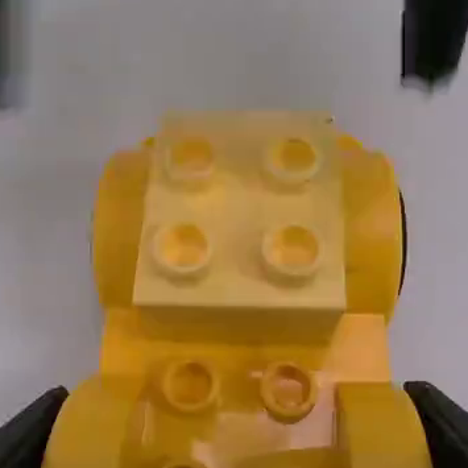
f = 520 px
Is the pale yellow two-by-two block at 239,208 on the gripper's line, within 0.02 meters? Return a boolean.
False
